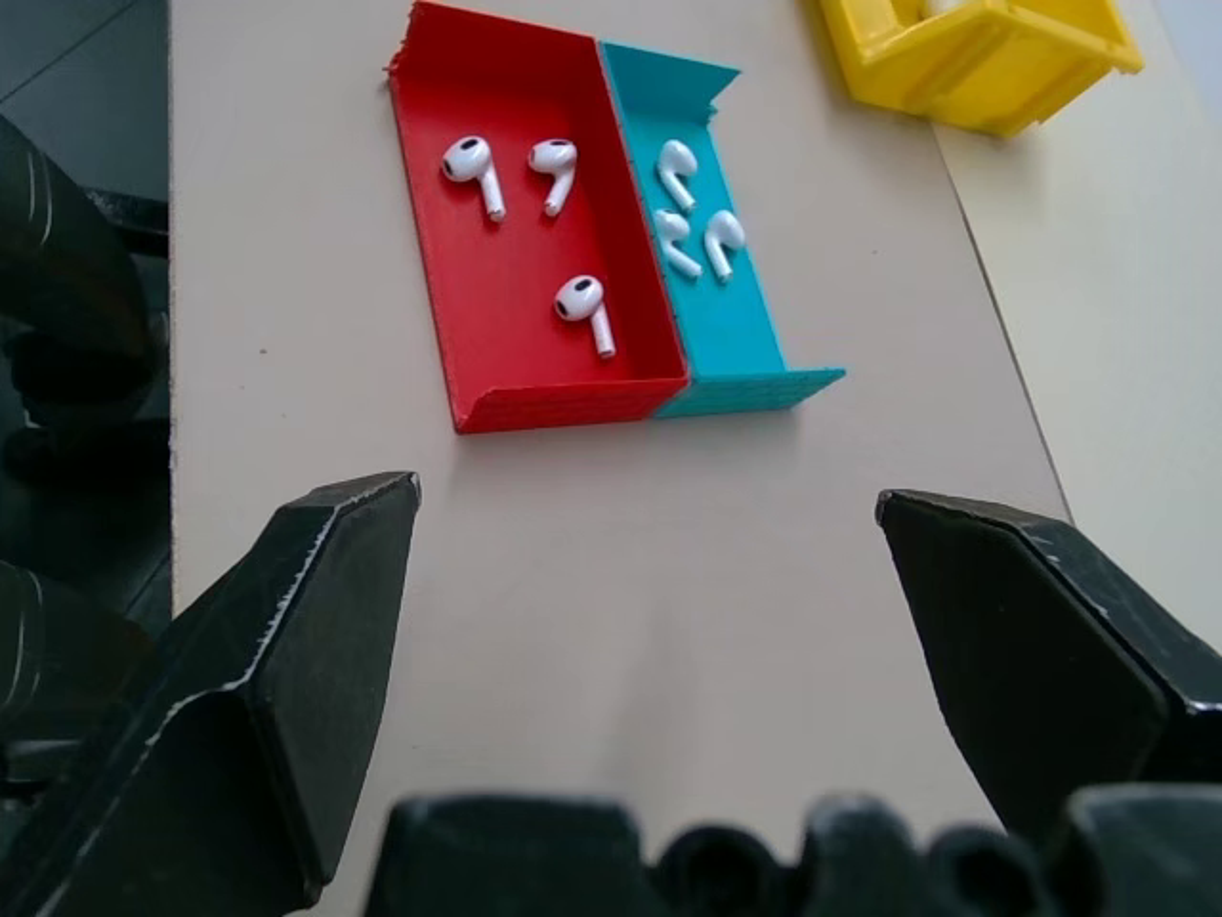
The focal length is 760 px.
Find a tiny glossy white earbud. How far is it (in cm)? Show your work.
Pixel: (554, 157)
Endpoints: (552, 140), (552, 216)
Size in the image = 216 - 140 = 76 px
Physical size ≈ 2.9 cm
Depth = focal length · physical size / size in the image = 760 · 2.9 / 76 = 29.0 cm
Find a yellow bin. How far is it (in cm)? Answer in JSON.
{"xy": [986, 65], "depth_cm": 40.0}
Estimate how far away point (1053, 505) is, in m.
0.370
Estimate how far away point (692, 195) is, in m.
0.321
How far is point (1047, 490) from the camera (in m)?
0.372
